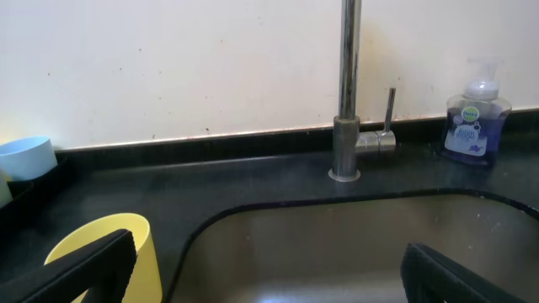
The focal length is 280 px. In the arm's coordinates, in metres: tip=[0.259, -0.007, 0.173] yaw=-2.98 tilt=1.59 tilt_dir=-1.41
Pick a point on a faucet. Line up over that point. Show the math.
Faucet: pixel (347, 93)
Where the gripper would land: below the image
Offset right in the image ≈ 0.098 m
Offset up in the image ≈ 0.300 m
Image right, in the arm's axes = (cos(yaw), sin(yaw)) = (cos(-2.98), sin(-2.98)) = (-0.987, -0.161)
Image up, in the arm's axes = (-sin(yaw), cos(yaw)) = (0.161, -0.987)
Move = offset right × image right + offset up × image up = 0.098 × (-0.987, -0.161) + 0.300 × (0.161, -0.987) = (-0.048, -0.312) m
New position = tip + move = (0.259, -0.007) + (-0.048, -0.312) = (0.211, -0.319) m
Distance to move = √((-0.048)² + (-0.312)²) = 0.316 m
Lined up before the move (within 0.02 m)? 0.316 ≥ 0.02, so no
